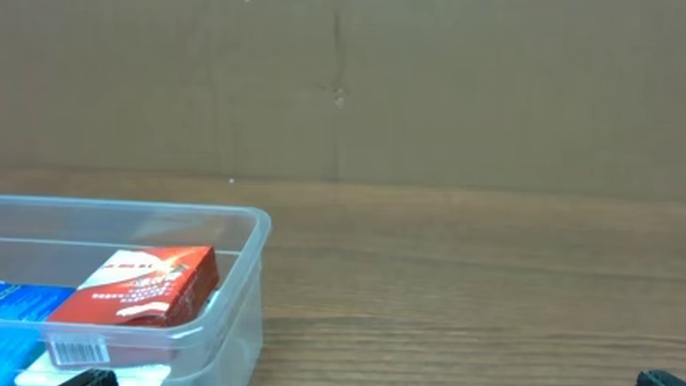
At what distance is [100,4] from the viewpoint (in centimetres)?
61.0

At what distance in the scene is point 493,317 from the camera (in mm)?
402

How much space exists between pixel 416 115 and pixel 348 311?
27.0 centimetres

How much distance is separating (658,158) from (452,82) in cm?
24.6

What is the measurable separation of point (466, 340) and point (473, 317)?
0.028 meters

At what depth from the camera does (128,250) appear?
0.371 metres

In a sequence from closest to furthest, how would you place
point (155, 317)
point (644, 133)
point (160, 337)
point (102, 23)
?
point (160, 337) → point (155, 317) → point (644, 133) → point (102, 23)

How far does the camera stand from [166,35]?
0.612 meters

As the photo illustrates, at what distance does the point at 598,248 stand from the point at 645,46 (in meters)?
0.222

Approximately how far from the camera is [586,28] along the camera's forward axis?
0.540 metres

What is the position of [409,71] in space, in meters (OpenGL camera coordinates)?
(0.074, 0.133, -0.585)

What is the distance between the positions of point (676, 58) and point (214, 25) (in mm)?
495

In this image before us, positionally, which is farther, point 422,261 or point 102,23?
point 102,23

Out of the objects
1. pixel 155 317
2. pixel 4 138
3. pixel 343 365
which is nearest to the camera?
pixel 155 317

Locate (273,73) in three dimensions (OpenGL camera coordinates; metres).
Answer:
(-0.078, 0.135, -0.609)

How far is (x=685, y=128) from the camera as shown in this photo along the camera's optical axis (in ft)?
1.836

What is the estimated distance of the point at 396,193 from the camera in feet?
2.020

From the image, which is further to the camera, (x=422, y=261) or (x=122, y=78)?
(x=122, y=78)

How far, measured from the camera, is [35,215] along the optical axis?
38.2 centimetres

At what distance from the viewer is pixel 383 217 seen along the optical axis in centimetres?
56.0

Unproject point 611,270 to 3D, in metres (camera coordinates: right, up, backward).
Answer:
(0.238, -0.068, -0.457)

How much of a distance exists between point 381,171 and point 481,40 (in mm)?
185

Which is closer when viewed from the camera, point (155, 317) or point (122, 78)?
point (155, 317)
